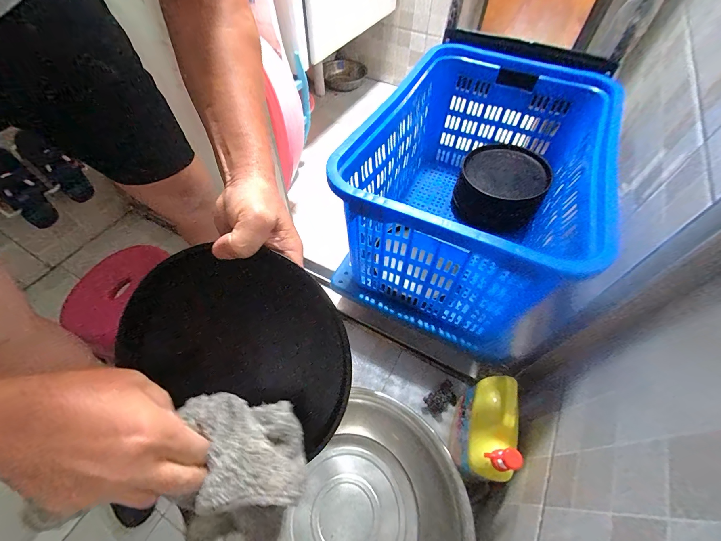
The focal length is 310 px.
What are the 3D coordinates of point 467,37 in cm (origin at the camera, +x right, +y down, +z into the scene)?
(27.3, -59.3, 79.8)

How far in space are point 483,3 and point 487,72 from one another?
0.813m

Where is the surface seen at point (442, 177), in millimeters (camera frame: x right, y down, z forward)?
(264, -300, 1010)

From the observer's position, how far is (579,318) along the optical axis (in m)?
0.590

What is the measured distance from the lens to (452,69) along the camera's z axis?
86.0cm

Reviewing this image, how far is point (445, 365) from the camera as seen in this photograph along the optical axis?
2.796ft

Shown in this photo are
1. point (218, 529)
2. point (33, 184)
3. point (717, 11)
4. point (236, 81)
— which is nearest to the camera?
point (218, 529)

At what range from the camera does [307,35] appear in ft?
3.243

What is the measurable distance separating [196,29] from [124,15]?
0.317 metres

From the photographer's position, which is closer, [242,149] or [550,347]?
[242,149]

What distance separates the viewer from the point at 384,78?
156.2 centimetres

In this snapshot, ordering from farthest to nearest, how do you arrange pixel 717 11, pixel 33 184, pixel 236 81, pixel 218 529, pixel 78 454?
1. pixel 717 11
2. pixel 33 184
3. pixel 236 81
4. pixel 218 529
5. pixel 78 454

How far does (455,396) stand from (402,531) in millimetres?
308

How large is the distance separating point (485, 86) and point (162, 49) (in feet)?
2.459

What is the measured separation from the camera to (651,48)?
82.4 cm

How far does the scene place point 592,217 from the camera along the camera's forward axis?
1.710 ft

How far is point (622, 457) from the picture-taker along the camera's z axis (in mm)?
358

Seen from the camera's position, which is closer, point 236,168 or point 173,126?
point 236,168

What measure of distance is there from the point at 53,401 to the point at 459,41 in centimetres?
100.8

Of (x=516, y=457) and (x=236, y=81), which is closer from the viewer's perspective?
(x=236, y=81)

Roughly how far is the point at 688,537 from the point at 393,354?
2.139ft

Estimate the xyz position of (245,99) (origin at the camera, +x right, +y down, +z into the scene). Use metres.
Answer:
(-0.119, -0.177, 0.324)

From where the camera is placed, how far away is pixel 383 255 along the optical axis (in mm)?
646
